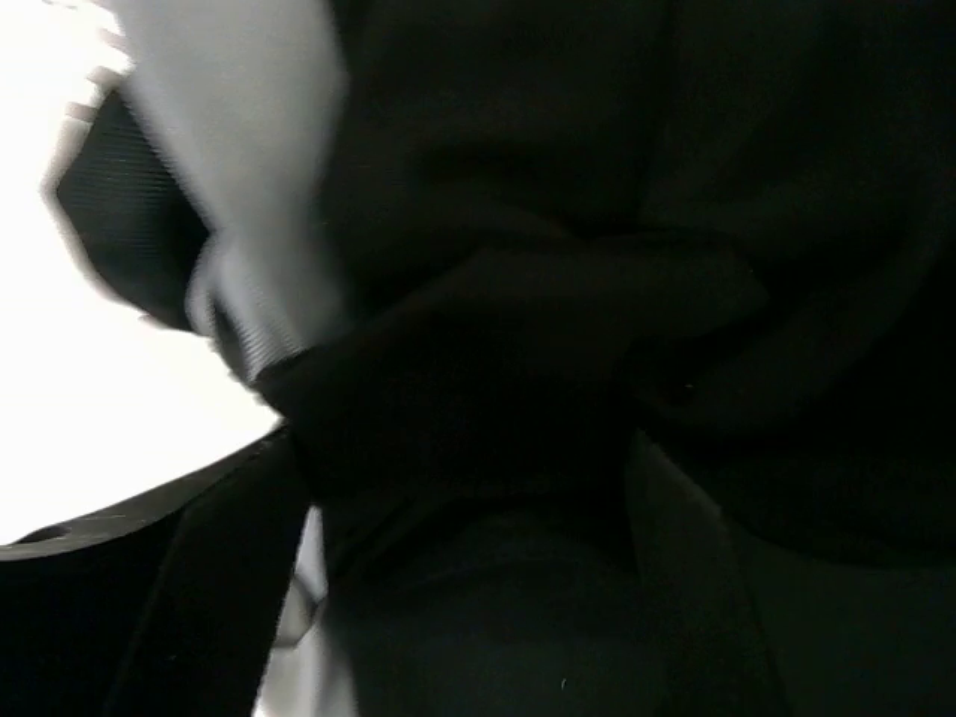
Work out how far left or right the clothing at (599,226) is from the claw. Report lengths in inches.
1.1 inches right.

How far must the jaws travel forward to reach the level of the clothing at (599,226) in inches?
0.5 inches.

